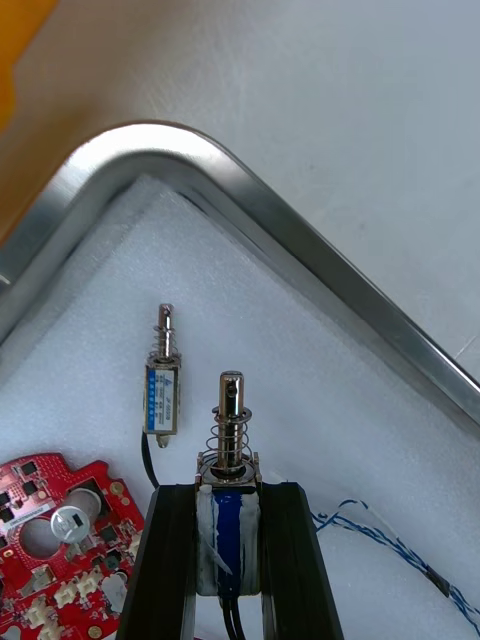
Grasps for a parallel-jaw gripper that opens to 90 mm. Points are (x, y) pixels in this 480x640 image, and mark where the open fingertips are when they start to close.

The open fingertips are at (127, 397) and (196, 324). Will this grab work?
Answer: No

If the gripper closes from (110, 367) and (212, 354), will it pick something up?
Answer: Yes

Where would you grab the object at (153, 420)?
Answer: [[120, 361], [206, 364]]

